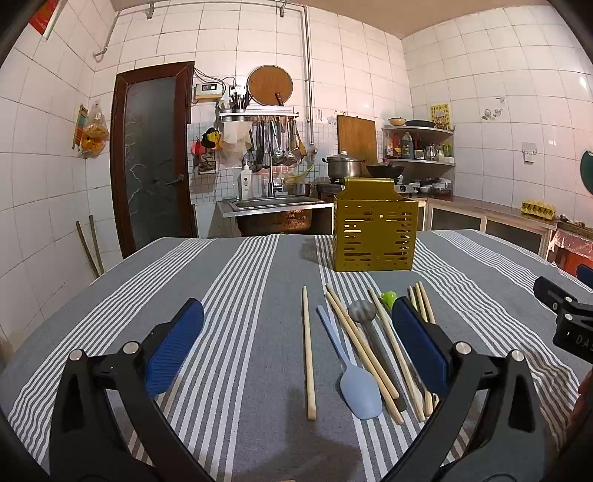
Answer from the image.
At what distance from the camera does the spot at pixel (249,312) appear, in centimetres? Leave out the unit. 28.6
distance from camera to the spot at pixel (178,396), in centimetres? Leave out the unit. 14.6
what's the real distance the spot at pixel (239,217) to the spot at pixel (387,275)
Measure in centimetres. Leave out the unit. 101.2
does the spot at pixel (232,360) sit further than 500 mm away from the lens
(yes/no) no
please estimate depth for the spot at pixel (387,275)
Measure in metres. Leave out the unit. 0.371
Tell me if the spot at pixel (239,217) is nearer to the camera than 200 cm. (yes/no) yes
